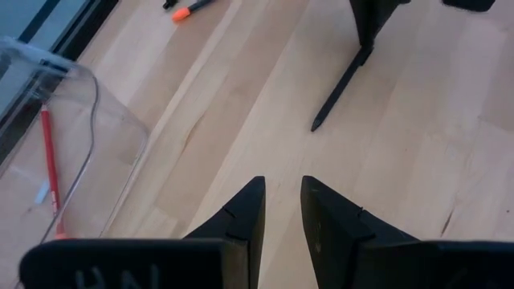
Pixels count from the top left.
sideways move needed to align with the red pencil at (45, 115)?
a: right by 10.8in
b: left by 10.8in
b
State the lateral offset of the orange-tipped pencil at (181, 14) with respect to the gripper tips.
a: left by 4.5in
b: right by 4.5in
a
Along the line the hand is pointing, how far ahead of the fingertips does the red pencil at (45, 115) lie?
a: 8.4in
b: 1.0in
c: 4.1in
d: 2.0in
a
